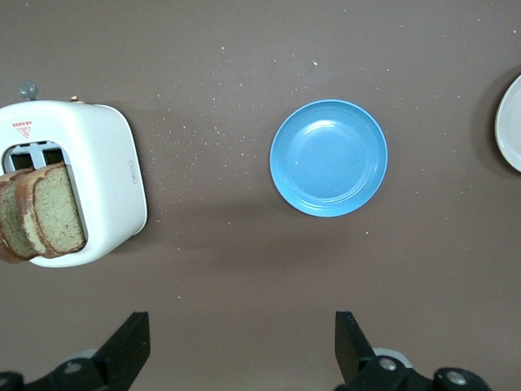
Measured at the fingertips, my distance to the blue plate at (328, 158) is 0.424 meters.
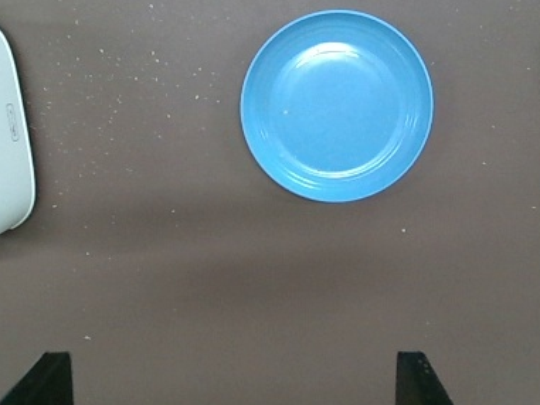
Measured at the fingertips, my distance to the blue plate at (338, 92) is 0.442 meters.
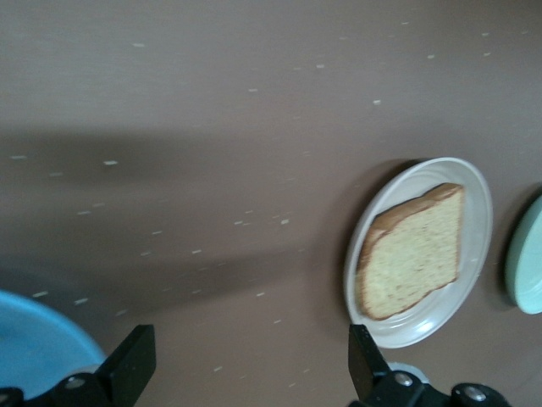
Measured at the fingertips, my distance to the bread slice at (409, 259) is 0.215 meters.
